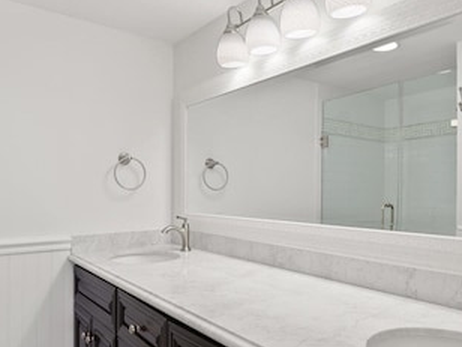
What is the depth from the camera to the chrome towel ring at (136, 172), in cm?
247.1
